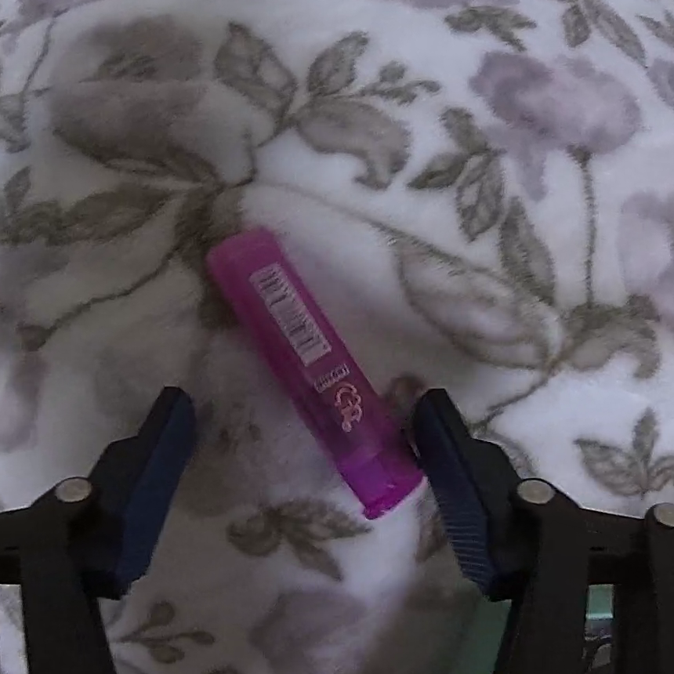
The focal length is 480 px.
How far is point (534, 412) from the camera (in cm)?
11.8
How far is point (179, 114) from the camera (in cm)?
14.4
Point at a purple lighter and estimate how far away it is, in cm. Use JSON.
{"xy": [305, 353], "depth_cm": 11.2}
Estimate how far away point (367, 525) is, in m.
0.114
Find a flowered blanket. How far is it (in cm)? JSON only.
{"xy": [557, 186], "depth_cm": 13.7}
